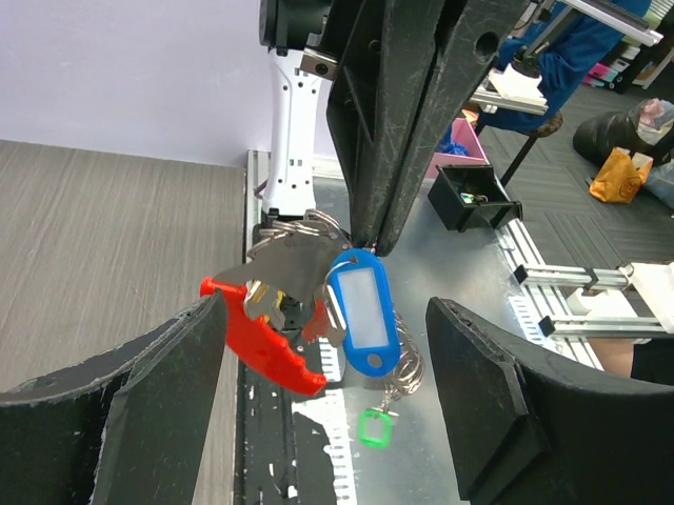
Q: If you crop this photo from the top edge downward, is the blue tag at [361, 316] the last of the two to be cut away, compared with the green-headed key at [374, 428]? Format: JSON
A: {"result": "no"}
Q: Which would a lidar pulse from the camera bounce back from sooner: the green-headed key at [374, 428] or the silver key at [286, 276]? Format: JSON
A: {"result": "the silver key"}
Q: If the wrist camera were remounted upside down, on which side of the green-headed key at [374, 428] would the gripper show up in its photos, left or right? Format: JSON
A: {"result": "right"}
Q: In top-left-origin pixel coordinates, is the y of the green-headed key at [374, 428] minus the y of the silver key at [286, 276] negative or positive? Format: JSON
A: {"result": "positive"}
